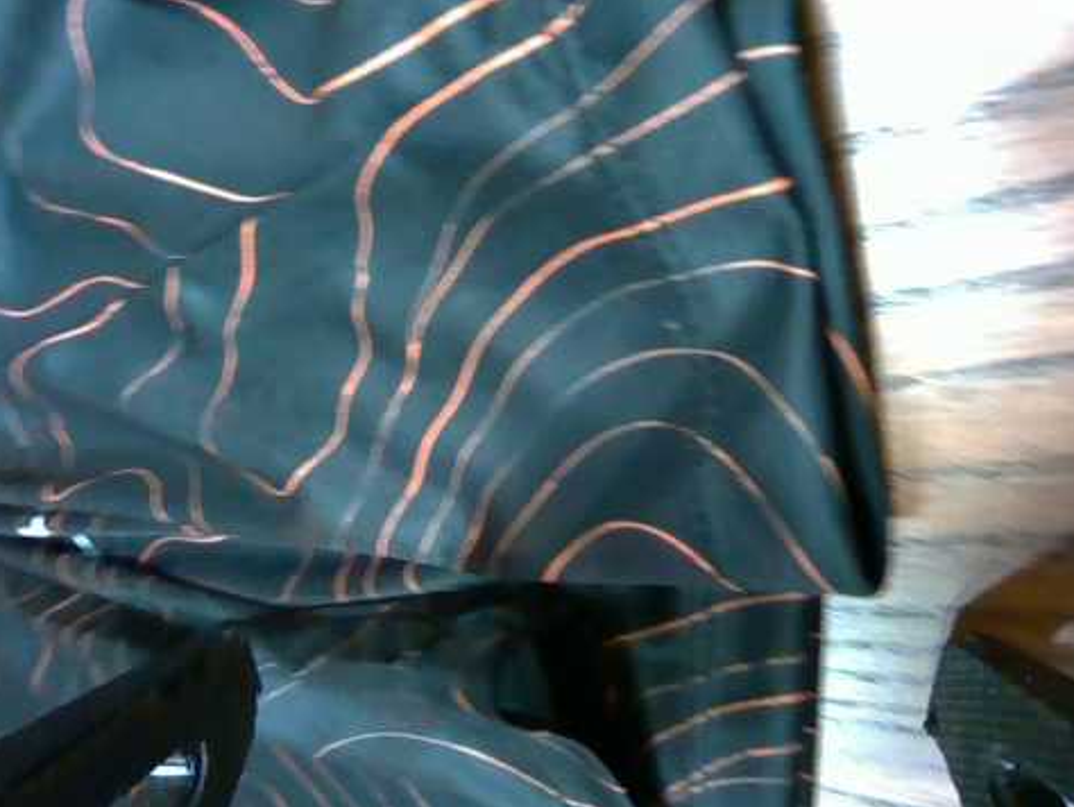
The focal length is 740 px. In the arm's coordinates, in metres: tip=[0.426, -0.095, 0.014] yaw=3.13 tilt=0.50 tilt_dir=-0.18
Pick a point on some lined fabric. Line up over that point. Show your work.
Lined fabric: at (372, 370)
Spot straight below the gripper: (666, 581)
Offset right in the image ≈ -0.059 m
Offset up in the image ≈ 0.025 m
Image right, in the arm's axes = (cos(yaw), sin(yaw)) = (cos(3.13), sin(3.13)) = (-1.000, 0.012)
Image up, in the arm's axes = (-sin(yaw), cos(yaw)) = (-0.012, -1.000)
Move = offset right · image right + offset up · image up = -0.059 · (-1.000, 0.012) + 0.025 · (-0.012, -1.000) = (0.059, -0.026) m
New position = tip + move = (0.426, -0.095) + (0.059, -0.026) = (0.485, -0.121) m
Length of the move = √(0.059² + (-0.026)²) = 0.064 m
Already lined up (within 0.02 m)? 0.064 ≥ 0.02, so no
